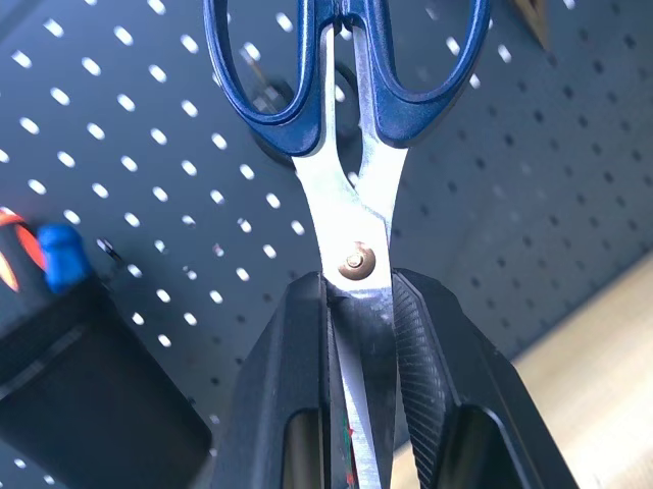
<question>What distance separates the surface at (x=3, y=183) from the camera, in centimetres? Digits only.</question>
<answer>22.7</answer>
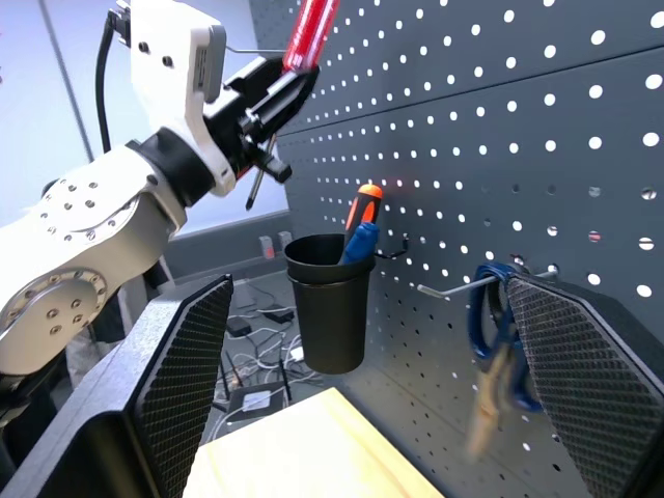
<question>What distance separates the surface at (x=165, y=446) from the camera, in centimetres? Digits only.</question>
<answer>6.7</answer>
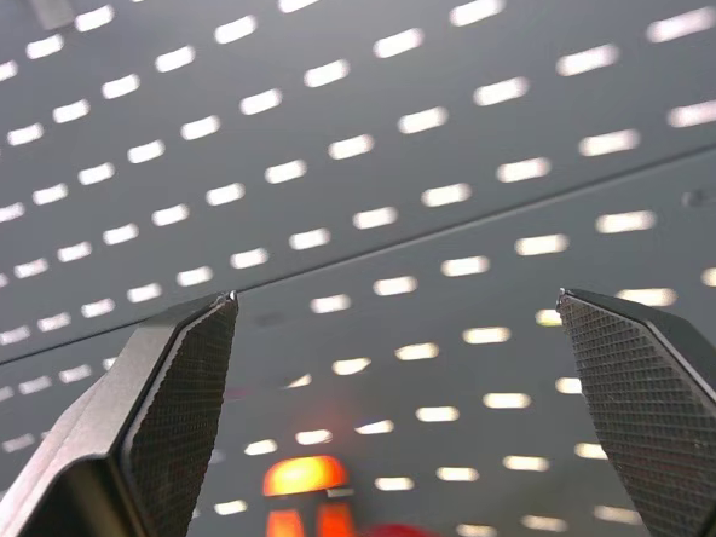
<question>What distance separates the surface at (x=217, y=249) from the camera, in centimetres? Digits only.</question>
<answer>19.3</answer>
